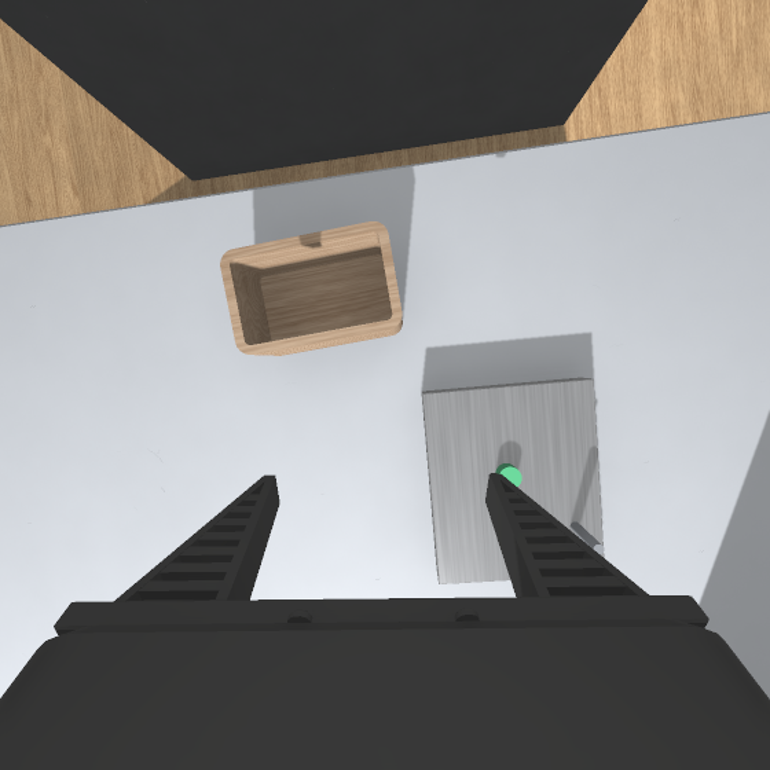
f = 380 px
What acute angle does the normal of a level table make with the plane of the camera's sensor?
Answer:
85 deg
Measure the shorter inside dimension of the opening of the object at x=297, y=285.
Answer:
4 centimetres
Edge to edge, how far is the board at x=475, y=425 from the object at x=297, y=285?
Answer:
3 centimetres
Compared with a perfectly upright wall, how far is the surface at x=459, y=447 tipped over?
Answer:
90 deg
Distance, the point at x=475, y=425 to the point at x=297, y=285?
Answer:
12 centimetres
